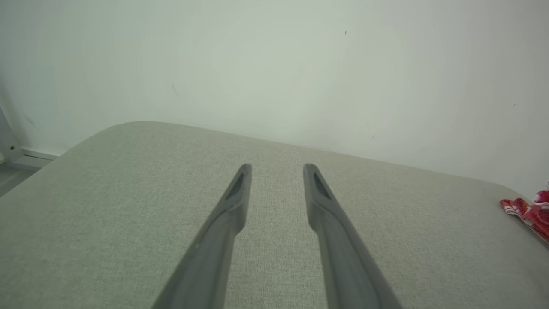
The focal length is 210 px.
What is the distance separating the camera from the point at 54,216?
0.690 feet

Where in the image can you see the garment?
[529, 212]

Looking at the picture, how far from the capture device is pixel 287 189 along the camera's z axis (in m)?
0.30

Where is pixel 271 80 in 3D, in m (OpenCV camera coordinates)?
(-0.002, -0.169, 0.524)

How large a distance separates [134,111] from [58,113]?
0.23m

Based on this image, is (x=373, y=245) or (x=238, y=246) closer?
(x=238, y=246)

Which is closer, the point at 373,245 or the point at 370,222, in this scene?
the point at 373,245

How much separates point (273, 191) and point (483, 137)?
0.71m

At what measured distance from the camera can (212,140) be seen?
0.40m

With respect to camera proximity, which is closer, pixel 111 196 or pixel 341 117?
pixel 111 196

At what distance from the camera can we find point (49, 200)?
227 millimetres

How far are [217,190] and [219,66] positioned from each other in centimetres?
35.0

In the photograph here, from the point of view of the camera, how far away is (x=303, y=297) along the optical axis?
0.18 metres

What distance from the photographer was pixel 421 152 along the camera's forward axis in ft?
2.04

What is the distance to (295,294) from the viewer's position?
0.609ft

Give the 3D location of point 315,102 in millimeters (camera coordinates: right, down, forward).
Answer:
(116, -119, 551)

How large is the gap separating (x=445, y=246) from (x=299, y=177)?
0.702 feet

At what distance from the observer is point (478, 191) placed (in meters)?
0.44
